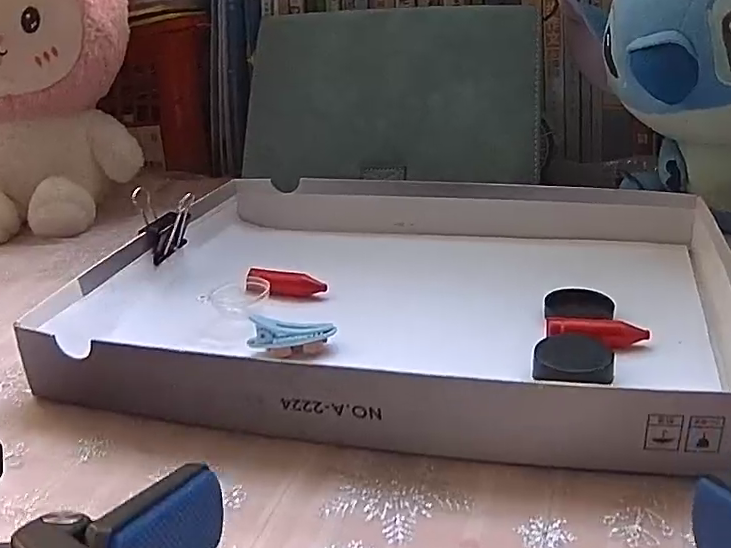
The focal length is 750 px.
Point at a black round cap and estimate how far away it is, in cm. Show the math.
Position in the image: (570, 357)
Edge pixels: (533, 355), (613, 360)
Span in the image = √((613 − 533)² + (360 − 355)²) = 80 px
Physical span ≈ 3.3 cm
Depth = focal length × physical span / span in the image = 750 × 3.3 / 80 = 30.9 cm
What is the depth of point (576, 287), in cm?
38.8
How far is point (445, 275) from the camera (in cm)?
40.3
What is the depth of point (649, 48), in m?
0.41
